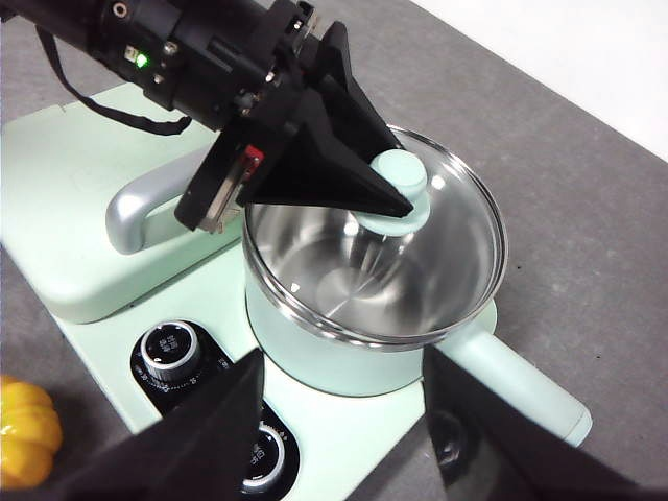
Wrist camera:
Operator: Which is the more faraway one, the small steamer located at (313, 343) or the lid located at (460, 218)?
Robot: the lid
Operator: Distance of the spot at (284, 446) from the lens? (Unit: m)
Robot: 0.279 m
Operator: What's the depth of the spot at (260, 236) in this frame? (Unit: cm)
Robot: 27.4 cm
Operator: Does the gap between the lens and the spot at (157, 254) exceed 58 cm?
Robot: no
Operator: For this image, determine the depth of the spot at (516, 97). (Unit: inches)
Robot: 24.5 in
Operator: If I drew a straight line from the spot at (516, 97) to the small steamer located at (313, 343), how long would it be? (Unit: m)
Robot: 0.509 m
